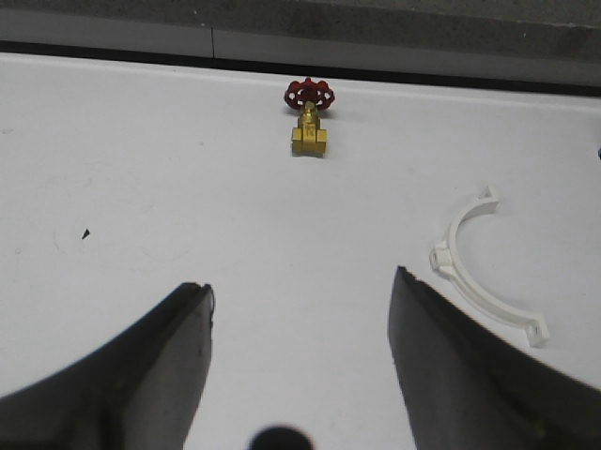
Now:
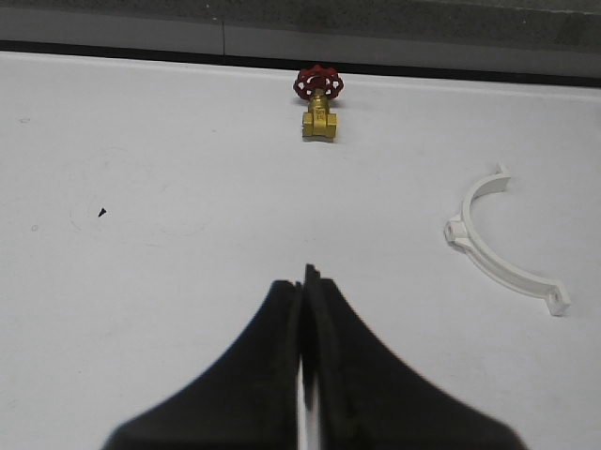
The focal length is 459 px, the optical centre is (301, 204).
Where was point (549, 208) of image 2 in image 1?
[537, 233]
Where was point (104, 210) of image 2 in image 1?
[88, 231]
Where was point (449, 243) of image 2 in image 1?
[433, 269]
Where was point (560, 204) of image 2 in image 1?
[548, 229]
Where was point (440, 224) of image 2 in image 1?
[426, 249]
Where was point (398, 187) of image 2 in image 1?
[386, 207]
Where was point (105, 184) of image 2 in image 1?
[90, 202]
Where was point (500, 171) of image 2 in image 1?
[490, 194]
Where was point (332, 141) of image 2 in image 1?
[322, 156]
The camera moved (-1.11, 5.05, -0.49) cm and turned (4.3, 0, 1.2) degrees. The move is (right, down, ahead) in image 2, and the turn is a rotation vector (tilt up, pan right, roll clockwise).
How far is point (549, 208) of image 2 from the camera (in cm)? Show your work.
In image 1: (537, 233)
Lens distortion: small
Without the rotation = (537, 233) rotated by (-4.3, 0, -1.2) degrees = (540, 263)
Disparity in y = 263 - 208 = 55 px
Pixels from centre = 263 - 204 = 59 px
Depth = (focal length × move down - pixels from centre × move ahead) / disparity = (459 × 5.05 - 59 × (-0.49)) / 55 = (2317.95 - (-28.91)) / 55 = 2346.86 / 55 = 42.7 cm
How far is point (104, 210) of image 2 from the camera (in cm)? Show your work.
In image 1: (88, 231)
Lens distortion: small
Without the rotation = (88, 231) rotated by (-4.3, 0, -1.2) degrees = (87, 270)
Disparity in y = 270 - 210 = 60 px
Pixels from centre = 270 - 204 = 66 px
Depth = (focal length × move down - pixels from centre × move ahead) / disparity = (459 × 5.05 - 66 × (-0.49)) / 60 = (2317.95 - (-32.34)) / 60 = 2350.29 / 60 = 39.2 cm
